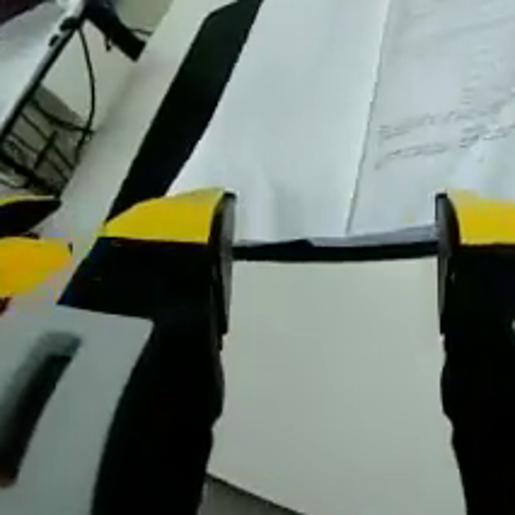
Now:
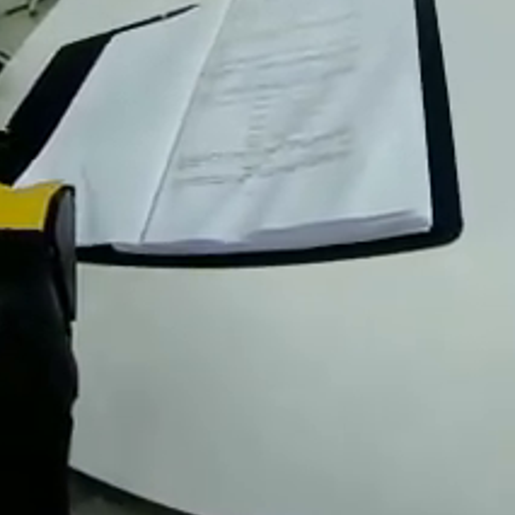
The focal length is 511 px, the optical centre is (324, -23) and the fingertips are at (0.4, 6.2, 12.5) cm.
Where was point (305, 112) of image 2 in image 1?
out of view
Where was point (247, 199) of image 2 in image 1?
[478, 168]
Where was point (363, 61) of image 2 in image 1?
out of view
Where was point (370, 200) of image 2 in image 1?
out of view
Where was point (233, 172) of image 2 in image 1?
[453, 137]
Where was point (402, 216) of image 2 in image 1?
out of view
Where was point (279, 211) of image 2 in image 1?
out of view
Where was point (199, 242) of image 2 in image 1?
[423, 228]
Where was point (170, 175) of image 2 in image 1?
[372, 149]
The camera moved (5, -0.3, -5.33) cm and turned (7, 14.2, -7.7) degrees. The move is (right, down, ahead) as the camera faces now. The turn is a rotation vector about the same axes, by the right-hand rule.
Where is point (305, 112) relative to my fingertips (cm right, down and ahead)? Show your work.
Same point in image 1: out of view, so can't triangulate
Estimated depth ≈ 33.5 cm
Right of the camera ≈ -1.3 cm
Down from the camera ≈ 9.1 cm
Offset = (right, down, depth) − fingertips = (-1.3, 9.1, 33.5) − (0.4, 6.2, 12.5) = (-1.7, 2.9, 21.0) cm
If I closed now, would that point be between the fingertips? no
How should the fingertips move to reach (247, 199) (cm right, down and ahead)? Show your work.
Same point in image 1: (478, 168)
Lens distortion: too large to triangulate
Estimated depth ≈ 28.5 cm
Right of the camera ≈ -4.6 cm
Down from the camera ≈ 13.4 cm
Offset = (right, down, depth) − fingertips = (-4.6, 13.4, 28.5) − (0.4, 6.2, 12.5) = (-5.0, 7.2, 16.0) cm
If I closed now, would that point be between the fingertips? no
